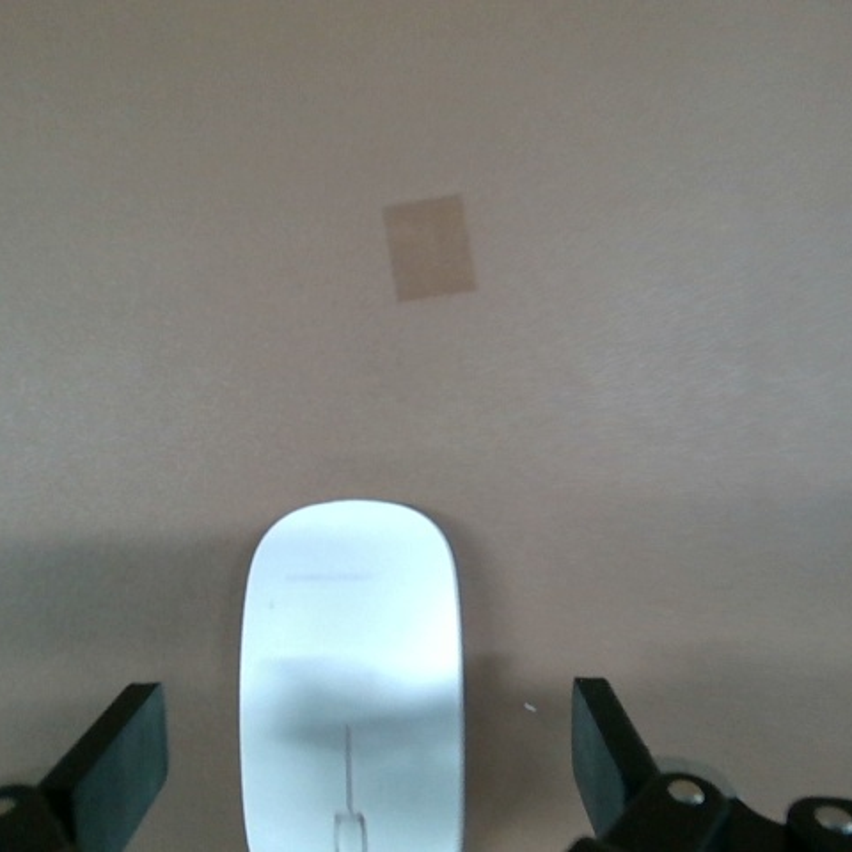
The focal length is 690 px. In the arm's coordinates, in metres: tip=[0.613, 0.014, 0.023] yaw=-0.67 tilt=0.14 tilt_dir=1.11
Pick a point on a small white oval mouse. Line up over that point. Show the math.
Small white oval mouse: pixel (354, 668)
Spot straight below the gripper: (377, 677)
Gap right in the image ~ -0.006 m
Gap up in the image ~ 0.003 m
Image right, in the arm's axes = (cos(yaw), sin(yaw)) = (cos(-0.67), sin(-0.67)) = (0.784, -0.621)
Image up, in the arm's axes = (-sin(yaw), cos(yaw)) = (0.621, 0.784)
Move = gap right * image right + gap up * image up = -0.006 * (0.784, -0.621) + 0.003 * (0.621, 0.784) = (-0.003, 0.006) m
Goal = tip + move = (0.613, 0.014) + (-0.003, 0.006) = (0.610, 0.020) m
Distance to move = sqrt((-0.003)**2 + 0.006**2) = 0.007 m
Lined up already (within 0.02 m)? 0.007 < 0.02, so yes
